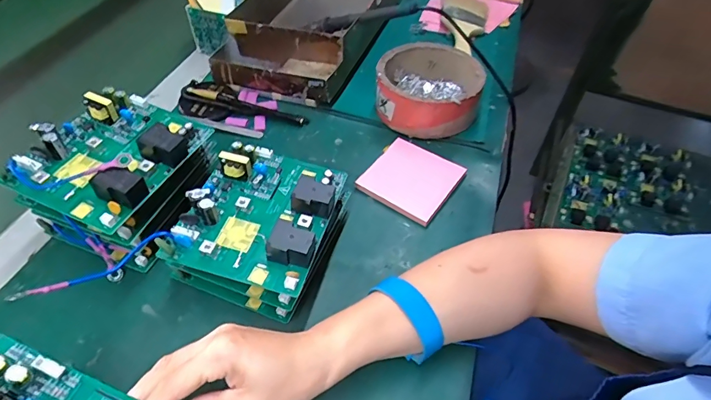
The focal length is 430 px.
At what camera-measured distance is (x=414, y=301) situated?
11.86 inches

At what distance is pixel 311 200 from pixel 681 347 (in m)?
0.260

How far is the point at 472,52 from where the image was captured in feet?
1.698

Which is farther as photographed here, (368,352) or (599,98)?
(599,98)

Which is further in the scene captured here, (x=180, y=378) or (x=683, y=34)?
(x=683, y=34)

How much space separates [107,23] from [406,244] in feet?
2.006

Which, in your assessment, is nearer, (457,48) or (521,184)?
(457,48)

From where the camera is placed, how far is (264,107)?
51.2 cm

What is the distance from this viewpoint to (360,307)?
303 millimetres

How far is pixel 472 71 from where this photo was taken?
509mm

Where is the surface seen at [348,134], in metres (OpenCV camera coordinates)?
(-0.009, -0.076, 0.496)

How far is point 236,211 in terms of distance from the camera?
35.0cm

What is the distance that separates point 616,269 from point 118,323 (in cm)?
37.5

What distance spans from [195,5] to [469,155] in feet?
1.300

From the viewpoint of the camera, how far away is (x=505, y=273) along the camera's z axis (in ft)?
1.038

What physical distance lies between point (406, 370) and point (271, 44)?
16.11 inches

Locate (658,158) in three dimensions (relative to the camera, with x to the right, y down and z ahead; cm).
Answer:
(77.4, -10.5, 108.5)

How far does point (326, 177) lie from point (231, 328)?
0.153 meters

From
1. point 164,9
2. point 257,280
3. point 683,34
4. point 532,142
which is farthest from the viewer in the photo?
point 532,142

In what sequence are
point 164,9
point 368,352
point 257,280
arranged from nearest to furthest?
point 368,352 → point 257,280 → point 164,9

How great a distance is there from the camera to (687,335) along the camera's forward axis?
245mm

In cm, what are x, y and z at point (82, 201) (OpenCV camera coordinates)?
(-21.2, 0.1, 33.0)

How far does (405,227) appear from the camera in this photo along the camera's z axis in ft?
1.361
